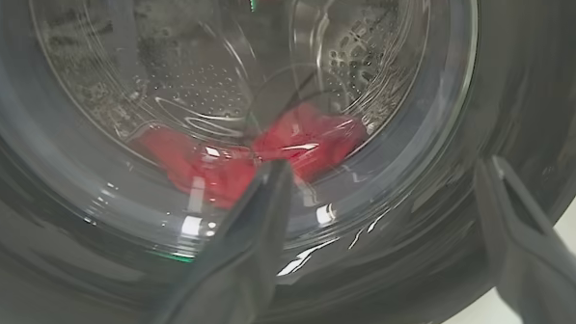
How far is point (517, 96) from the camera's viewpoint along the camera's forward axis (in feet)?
0.885

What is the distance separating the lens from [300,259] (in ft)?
1.168

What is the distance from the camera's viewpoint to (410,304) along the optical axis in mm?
335

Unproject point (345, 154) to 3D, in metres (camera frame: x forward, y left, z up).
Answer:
(0.383, -0.047, 0.006)

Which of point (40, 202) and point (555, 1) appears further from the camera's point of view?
point (40, 202)

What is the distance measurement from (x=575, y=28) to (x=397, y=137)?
0.149 meters

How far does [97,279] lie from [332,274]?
0.486 feet

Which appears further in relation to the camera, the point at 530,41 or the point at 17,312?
the point at 17,312

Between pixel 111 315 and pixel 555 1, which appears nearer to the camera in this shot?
pixel 555 1

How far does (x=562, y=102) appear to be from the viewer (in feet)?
0.858

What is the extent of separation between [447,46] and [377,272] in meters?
0.163

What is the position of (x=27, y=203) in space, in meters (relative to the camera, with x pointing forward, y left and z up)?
(0.318, 0.152, -0.023)

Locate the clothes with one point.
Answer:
[307, 139]

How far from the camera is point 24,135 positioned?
1.032 feet

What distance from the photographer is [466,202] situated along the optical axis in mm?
308

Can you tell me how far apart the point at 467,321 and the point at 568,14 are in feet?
0.884

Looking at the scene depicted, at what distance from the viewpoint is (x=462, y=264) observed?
12.56 inches

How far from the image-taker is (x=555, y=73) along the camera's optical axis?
0.254 m
